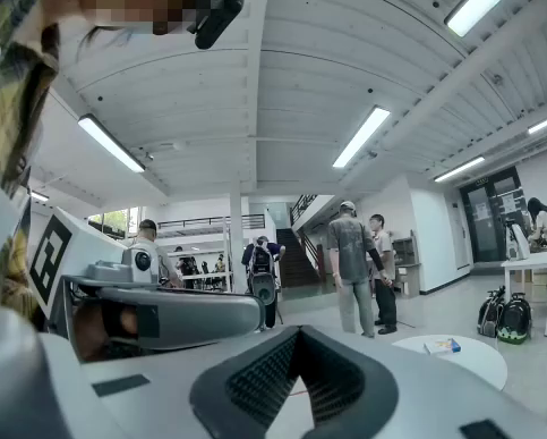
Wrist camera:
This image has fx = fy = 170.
**What's the depth of the box at pixel (446, 346) in this frame? Use metres. Not visible? Then just say can't see it.**
0.33

